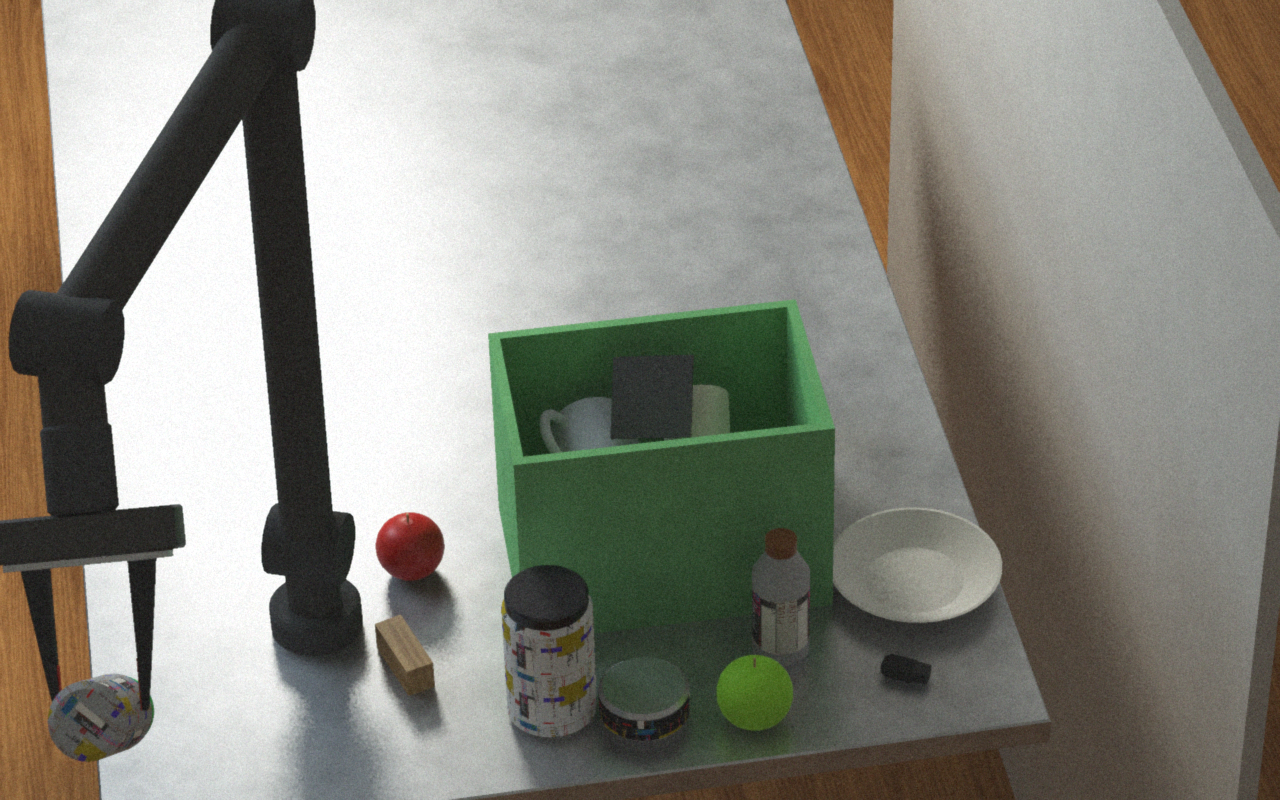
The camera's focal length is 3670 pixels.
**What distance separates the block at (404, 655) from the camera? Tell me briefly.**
Roughly 3.44 m.

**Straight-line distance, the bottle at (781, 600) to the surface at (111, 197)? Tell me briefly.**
Close to 1.07 m.

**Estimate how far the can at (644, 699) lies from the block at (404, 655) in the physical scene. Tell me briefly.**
0.24 m or so.

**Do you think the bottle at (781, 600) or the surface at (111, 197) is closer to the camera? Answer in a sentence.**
The bottle at (781, 600) is in front.

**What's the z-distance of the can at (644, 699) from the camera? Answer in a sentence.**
The depth is 3.38 m.

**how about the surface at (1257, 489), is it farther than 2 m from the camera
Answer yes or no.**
yes

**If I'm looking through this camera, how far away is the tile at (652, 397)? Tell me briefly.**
Somewhere near 3.49 m.

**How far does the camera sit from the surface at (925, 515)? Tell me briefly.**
About 3.60 m.

